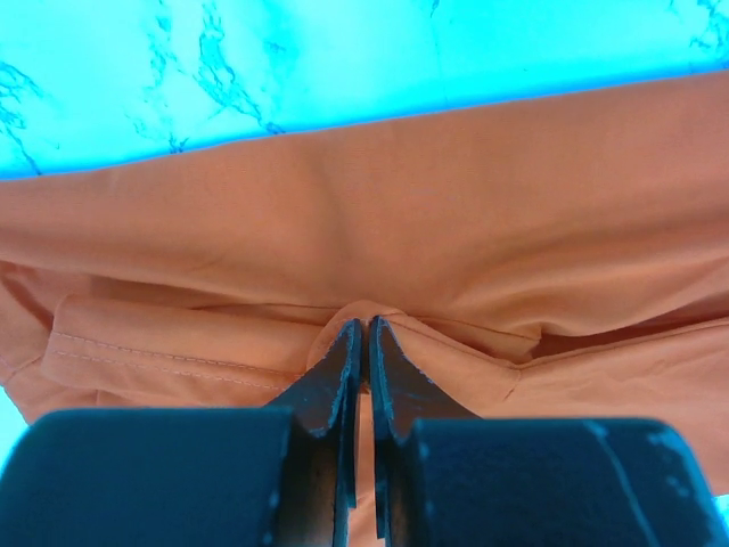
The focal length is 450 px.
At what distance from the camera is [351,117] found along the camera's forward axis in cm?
15.3

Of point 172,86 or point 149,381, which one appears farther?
point 149,381

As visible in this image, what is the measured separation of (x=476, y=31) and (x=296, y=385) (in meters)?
0.125

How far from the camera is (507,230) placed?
0.167 m

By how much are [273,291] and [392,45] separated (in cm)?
9.6

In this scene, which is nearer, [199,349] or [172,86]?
[172,86]

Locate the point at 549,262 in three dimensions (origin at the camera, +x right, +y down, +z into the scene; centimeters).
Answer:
(6.9, -0.5, 17.1)

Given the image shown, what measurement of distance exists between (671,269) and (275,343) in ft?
0.515

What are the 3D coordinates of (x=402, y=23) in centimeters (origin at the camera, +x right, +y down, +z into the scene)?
(1.0, -8.1, 14.2)

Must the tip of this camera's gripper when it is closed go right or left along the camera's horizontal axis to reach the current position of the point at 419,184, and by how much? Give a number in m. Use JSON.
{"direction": "right", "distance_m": 0.019}

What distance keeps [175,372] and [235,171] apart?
8.0cm

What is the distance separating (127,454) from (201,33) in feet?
0.480

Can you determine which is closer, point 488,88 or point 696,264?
point 488,88

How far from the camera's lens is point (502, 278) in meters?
0.171

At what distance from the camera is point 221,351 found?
0.170 metres

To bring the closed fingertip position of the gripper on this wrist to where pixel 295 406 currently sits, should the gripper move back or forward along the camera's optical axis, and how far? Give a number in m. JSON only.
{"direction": "back", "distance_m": 0.069}

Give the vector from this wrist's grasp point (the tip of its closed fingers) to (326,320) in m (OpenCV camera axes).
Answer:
(-0.016, -0.001, 0.026)

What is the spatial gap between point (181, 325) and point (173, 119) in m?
0.074

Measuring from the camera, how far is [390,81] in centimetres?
14.9

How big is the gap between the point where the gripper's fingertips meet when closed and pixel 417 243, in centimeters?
4.0

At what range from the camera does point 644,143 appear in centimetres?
15.8

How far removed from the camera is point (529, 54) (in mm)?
147

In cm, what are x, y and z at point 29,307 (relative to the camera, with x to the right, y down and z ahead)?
(-12.9, 1.2, 16.7)

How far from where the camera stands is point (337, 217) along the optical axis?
0.163 m

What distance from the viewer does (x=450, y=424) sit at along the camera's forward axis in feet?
0.110
